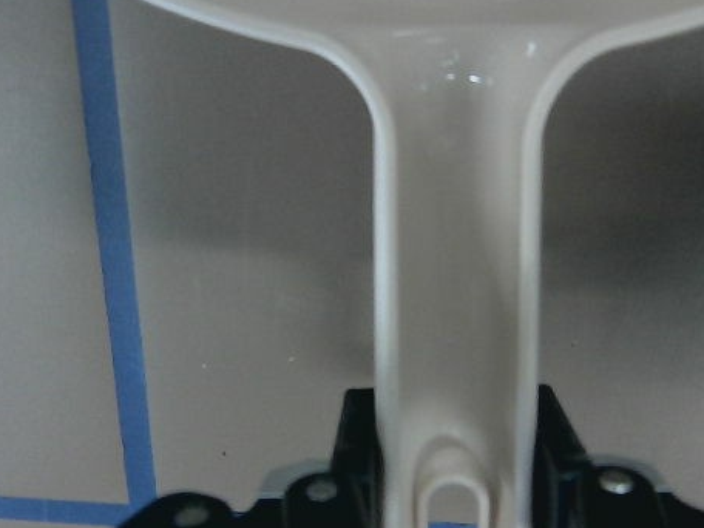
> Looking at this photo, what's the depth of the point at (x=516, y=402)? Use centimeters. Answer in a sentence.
Along the camera's viewing axis, the point at (x=516, y=402) is 14.7 cm out.
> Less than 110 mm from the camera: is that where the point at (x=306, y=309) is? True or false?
False
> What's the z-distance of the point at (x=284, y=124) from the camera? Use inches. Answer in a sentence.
From the viewpoint of this photo, the point at (x=284, y=124) is 7.8 in away.
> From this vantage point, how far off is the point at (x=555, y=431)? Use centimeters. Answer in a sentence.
Measured from the camera, the point at (x=555, y=431) is 13.1 cm away.
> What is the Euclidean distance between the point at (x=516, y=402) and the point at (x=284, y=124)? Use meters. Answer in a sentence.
Between the point at (x=516, y=402) and the point at (x=284, y=124), the distance is 0.100 m.
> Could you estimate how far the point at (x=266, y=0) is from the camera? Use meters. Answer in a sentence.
In this image, the depth of the point at (x=266, y=0) is roughly 0.166 m.
